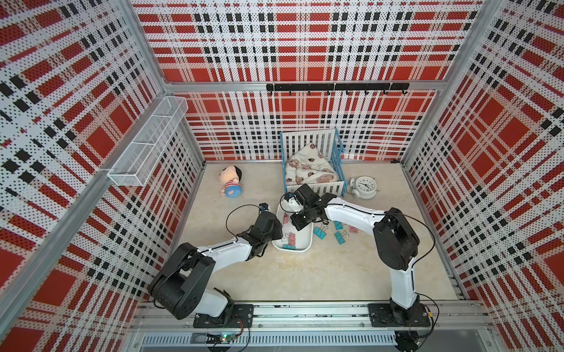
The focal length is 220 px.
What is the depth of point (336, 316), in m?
0.764
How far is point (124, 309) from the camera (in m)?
0.710
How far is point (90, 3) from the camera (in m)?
0.602
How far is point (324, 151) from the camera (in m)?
1.196
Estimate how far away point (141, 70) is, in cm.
80.1
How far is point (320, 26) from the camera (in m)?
0.763
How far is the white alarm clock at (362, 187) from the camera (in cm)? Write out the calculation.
Physical size ≈ 13.8 cm
Opposite edges: (347, 187), (376, 187)
Size in pixels = 376 - 347 = 29 px
Depth = focal length · physical size / size in pixels = 220 · 13.8 / 29 = 104.7 cm
